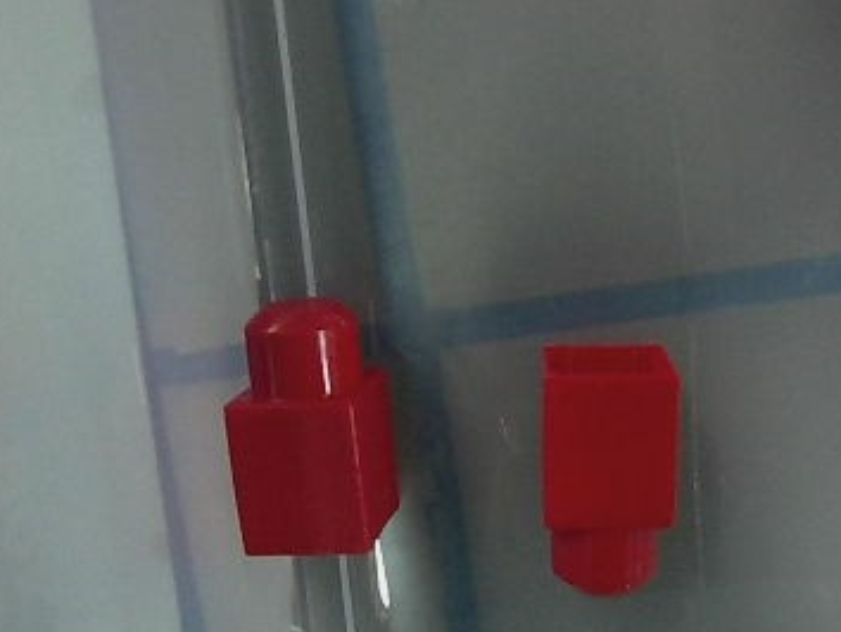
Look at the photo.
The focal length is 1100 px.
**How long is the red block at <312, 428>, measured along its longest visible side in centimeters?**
The true length of the red block at <312, 428>, not its pixel size, is 5.9 centimeters.

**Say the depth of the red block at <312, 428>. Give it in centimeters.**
The camera sees the red block at <312, 428> at a depth of 24.9 centimeters.

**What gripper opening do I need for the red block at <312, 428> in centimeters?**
The estimated width of the red block at <312, 428> is 4.0 centimeters.

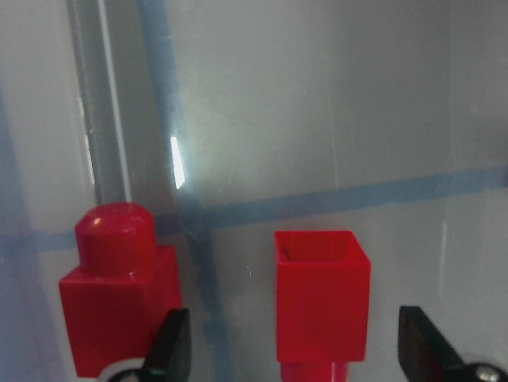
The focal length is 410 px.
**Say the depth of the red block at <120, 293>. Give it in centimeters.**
The camera sees the red block at <120, 293> at a depth of 13.8 centimeters.

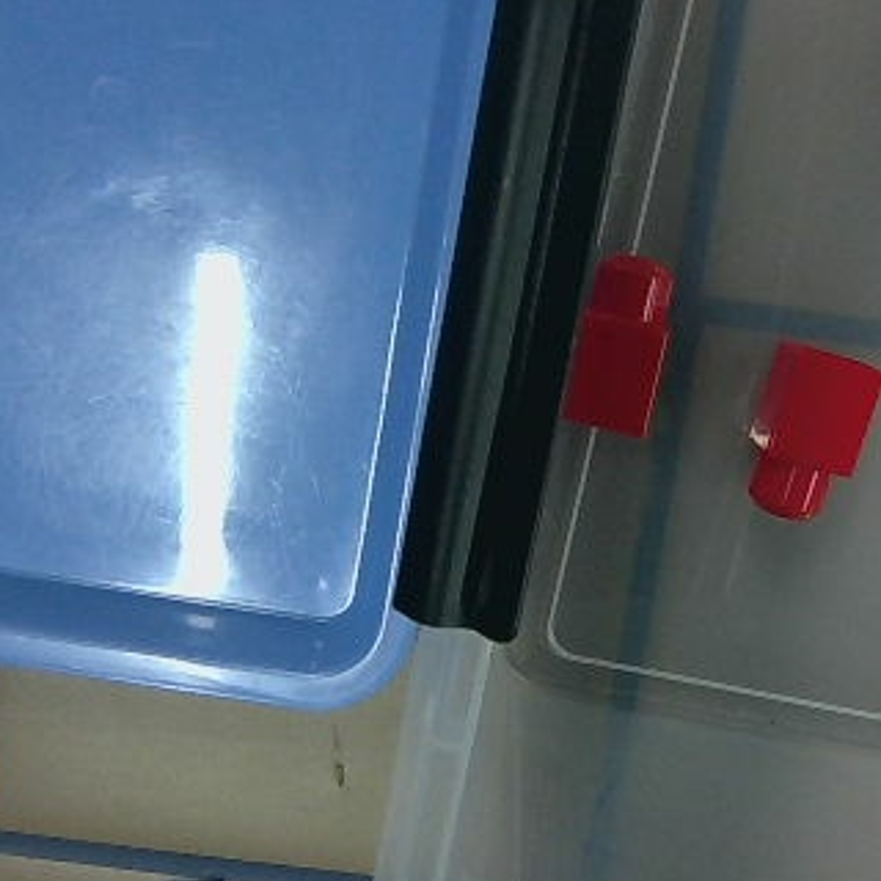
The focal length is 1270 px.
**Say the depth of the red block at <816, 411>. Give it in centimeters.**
The camera sees the red block at <816, 411> at a depth of 42.1 centimeters.

